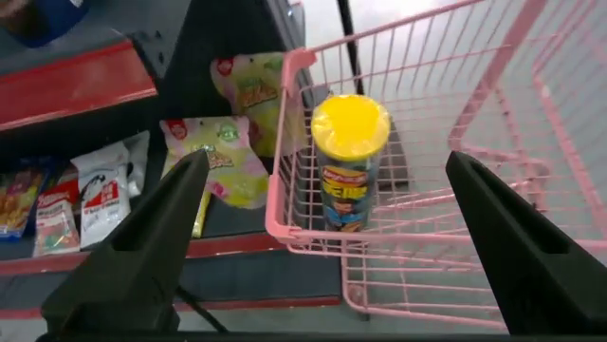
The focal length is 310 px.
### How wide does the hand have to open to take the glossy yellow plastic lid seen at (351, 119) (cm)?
Just about 7 centimetres.

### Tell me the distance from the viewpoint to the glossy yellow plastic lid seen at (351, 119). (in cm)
Its depth is about 27 centimetres.

